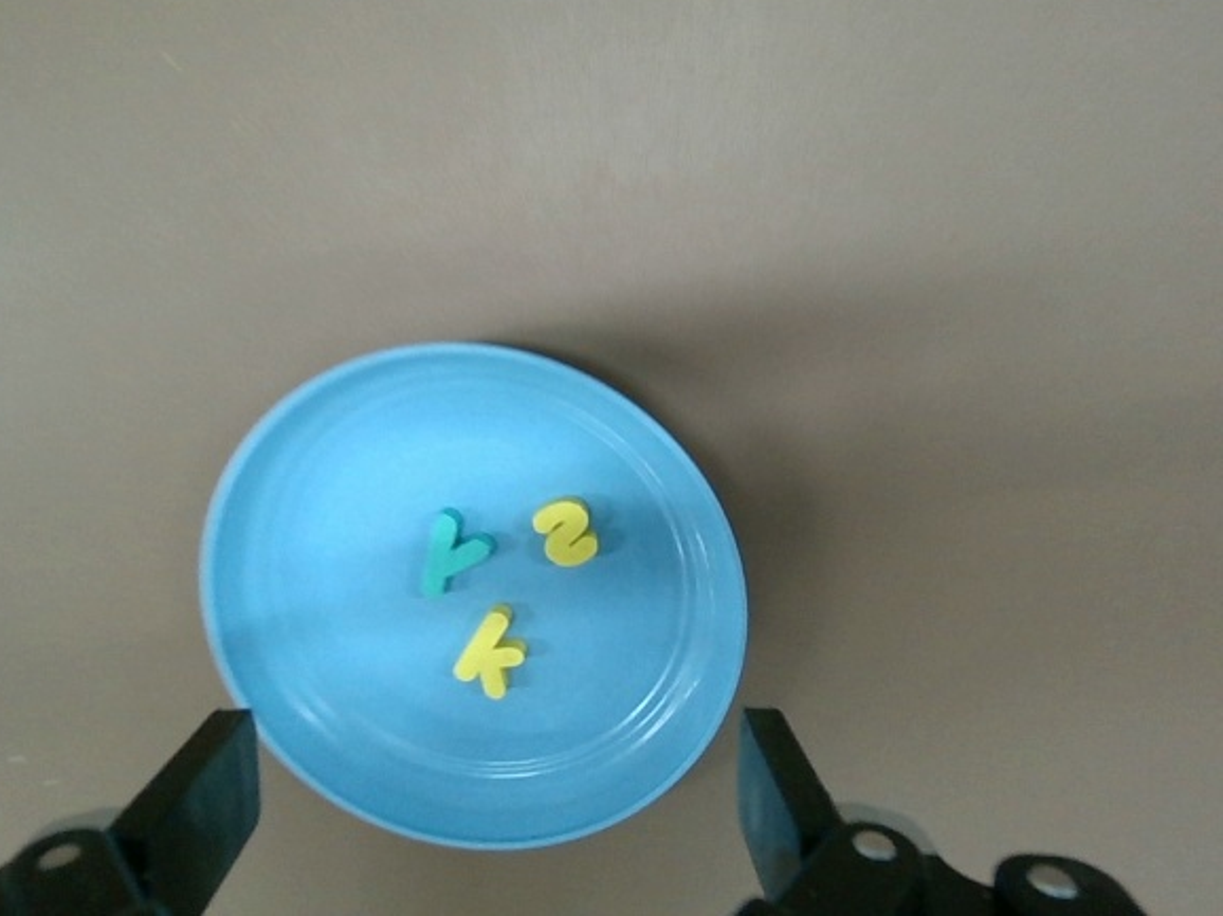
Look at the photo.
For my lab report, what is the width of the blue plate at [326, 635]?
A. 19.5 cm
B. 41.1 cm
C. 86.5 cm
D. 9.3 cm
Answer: A
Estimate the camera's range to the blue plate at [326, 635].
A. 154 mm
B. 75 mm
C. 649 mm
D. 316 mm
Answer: D
